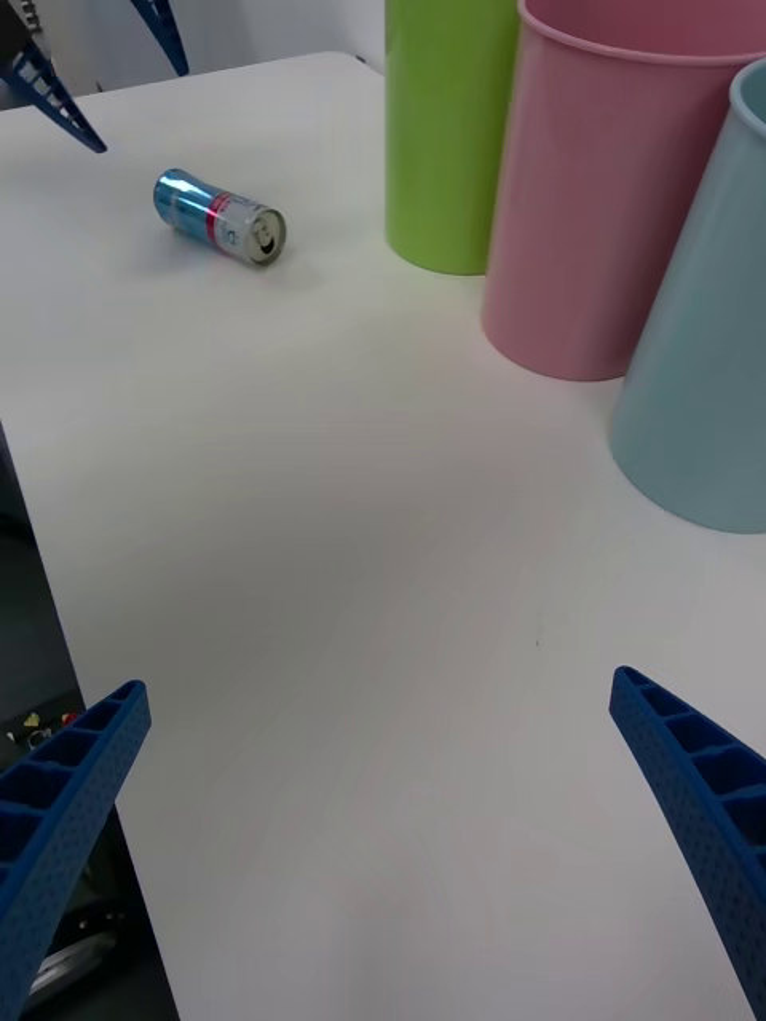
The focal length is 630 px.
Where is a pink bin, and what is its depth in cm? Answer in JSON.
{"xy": [607, 139], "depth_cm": 34.5}
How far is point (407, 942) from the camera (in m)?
0.267
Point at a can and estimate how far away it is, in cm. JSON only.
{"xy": [248, 232], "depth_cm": 53.7}
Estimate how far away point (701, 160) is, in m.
0.345
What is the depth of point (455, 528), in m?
0.400
